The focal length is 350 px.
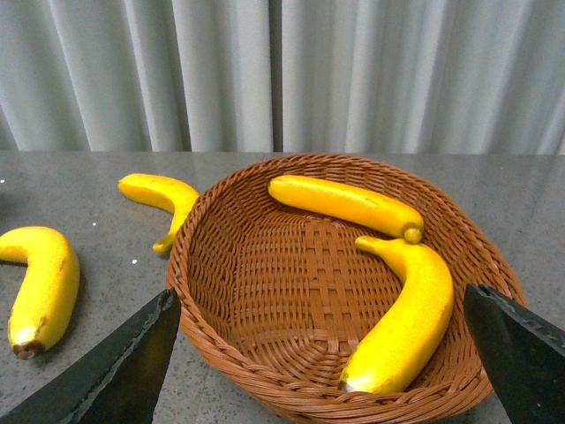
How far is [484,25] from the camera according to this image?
566mm

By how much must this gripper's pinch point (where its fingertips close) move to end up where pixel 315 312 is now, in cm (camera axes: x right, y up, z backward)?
(2.0, -5.8, -19.4)

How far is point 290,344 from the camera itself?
26.5 centimetres

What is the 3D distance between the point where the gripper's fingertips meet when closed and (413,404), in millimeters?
109

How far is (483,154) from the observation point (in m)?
0.656

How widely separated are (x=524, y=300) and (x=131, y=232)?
39.2 centimetres

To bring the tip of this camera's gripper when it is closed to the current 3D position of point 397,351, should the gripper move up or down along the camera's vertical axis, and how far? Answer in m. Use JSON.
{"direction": "down", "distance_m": 0.063}

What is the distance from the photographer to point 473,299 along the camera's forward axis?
93mm

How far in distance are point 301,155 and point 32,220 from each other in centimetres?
35.3

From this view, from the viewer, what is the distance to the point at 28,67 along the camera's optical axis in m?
0.609

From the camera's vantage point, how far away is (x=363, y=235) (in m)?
0.387

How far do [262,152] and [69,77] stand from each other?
1.210ft

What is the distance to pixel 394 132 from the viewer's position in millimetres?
666

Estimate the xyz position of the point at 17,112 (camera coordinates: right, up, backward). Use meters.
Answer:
(-0.488, 0.191, -0.640)

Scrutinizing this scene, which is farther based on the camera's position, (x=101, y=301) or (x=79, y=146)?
(x=79, y=146)

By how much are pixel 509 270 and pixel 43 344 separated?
34.4cm

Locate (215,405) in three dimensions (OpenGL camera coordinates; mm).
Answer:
(-45, -128, -235)

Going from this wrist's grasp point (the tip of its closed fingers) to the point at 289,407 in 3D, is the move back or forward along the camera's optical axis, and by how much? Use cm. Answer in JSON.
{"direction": "forward", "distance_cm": 6.7}

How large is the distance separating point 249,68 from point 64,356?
1.644 feet

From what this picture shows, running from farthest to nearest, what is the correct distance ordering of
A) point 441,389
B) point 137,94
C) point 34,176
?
1. point 137,94
2. point 34,176
3. point 441,389

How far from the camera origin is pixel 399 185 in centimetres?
40.1

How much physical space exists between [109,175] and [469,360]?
553 millimetres

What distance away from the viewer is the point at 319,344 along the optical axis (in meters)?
0.267

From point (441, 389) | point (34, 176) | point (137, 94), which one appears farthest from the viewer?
point (137, 94)

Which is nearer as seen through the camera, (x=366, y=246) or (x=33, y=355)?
(x=33, y=355)

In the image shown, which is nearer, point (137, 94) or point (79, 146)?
point (137, 94)

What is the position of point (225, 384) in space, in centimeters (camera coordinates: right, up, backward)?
(-4.1, -11.9, -24.8)
